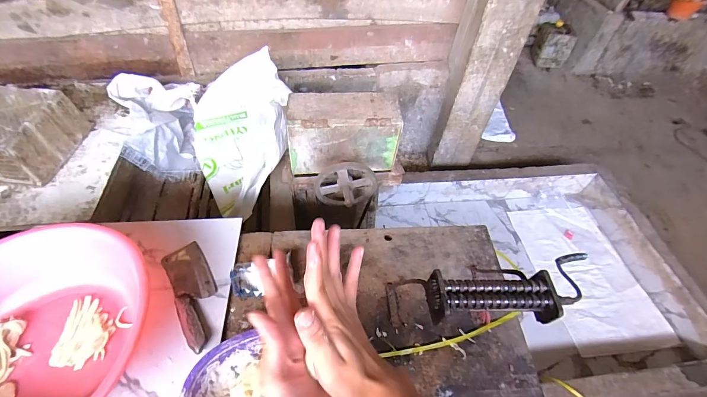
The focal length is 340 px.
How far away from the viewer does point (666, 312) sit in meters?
1.60

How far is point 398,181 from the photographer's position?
3.956 ft

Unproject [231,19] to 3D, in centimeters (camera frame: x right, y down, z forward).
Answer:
(-54.9, -80.2, 152.0)

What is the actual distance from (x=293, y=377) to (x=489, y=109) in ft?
6.12

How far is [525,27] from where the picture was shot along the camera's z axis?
58.87 inches

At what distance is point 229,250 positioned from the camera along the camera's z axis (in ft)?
2.54

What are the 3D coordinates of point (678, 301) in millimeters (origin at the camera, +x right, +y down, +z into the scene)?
(1481, 472, 1546)

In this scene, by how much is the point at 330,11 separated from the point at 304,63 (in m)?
0.27

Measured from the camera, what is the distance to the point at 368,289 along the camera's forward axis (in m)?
0.74

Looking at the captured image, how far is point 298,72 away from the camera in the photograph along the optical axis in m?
1.73

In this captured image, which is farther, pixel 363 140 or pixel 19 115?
pixel 19 115

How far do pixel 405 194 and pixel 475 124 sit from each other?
0.58 metres

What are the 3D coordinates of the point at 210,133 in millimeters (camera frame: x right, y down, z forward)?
(-555, -253, 1319)

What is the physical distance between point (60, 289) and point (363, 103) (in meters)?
0.87

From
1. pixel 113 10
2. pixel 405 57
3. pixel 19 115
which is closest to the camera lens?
pixel 19 115

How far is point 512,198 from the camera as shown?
2.03 m

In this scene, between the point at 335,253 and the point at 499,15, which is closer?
the point at 335,253

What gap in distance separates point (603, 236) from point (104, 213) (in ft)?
8.02

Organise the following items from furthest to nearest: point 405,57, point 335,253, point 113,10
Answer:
point 405,57, point 113,10, point 335,253

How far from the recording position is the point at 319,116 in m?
1.00

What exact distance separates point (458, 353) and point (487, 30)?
55.55 inches

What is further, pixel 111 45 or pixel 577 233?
pixel 577 233

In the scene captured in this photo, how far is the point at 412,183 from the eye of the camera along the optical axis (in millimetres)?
1857
